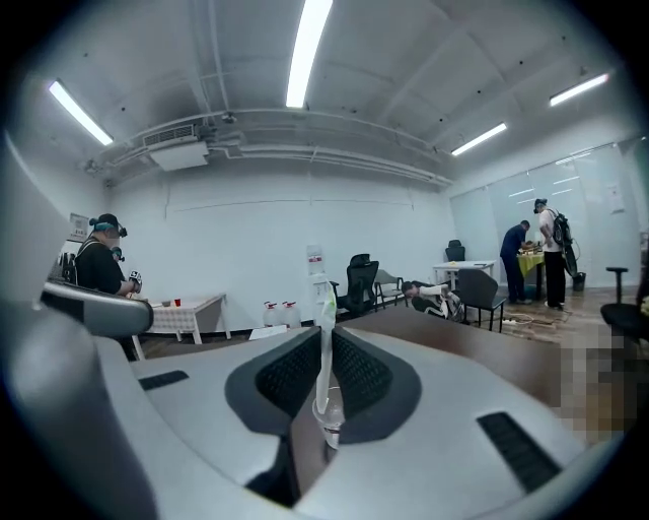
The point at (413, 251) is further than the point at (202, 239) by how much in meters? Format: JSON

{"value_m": 1.18}

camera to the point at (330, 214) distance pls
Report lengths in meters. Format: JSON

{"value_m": 2.88}

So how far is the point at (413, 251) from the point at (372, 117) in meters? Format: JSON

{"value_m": 3.19}

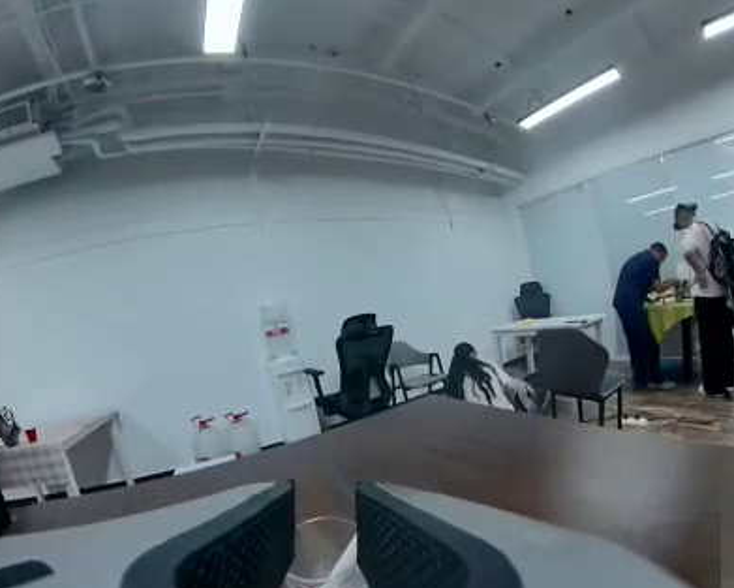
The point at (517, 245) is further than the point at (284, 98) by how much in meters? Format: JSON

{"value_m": 1.86}

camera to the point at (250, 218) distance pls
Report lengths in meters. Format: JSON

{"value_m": 2.73}

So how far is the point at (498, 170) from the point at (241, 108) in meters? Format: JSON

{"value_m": 3.42}

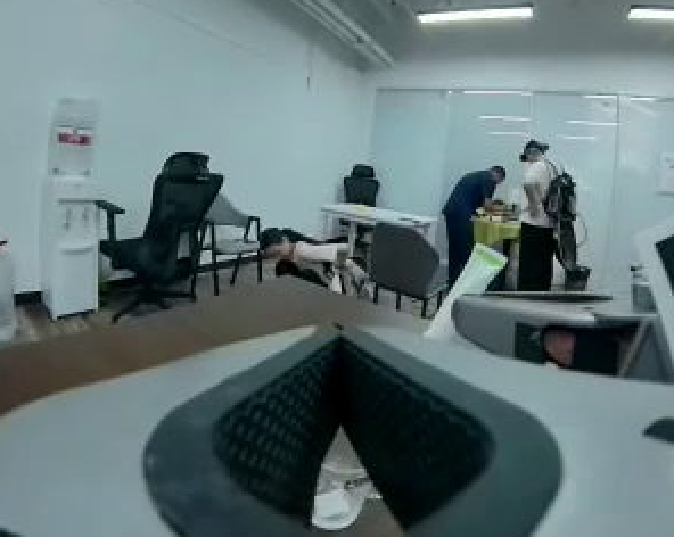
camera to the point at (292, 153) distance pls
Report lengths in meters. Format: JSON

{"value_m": 3.88}

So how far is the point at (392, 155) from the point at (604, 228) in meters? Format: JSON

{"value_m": 3.10}

